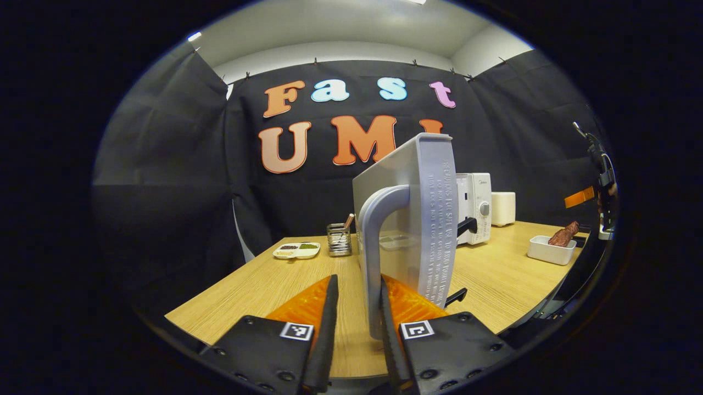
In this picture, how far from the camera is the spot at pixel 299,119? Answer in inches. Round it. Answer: 34
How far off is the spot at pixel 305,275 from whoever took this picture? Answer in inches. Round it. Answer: 16
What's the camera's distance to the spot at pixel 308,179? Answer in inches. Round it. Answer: 35
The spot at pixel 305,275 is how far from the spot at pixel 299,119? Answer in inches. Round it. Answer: 35
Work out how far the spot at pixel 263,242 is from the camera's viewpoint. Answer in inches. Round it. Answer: 38
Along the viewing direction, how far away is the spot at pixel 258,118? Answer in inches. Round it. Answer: 34
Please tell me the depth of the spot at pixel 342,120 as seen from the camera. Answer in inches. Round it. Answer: 34
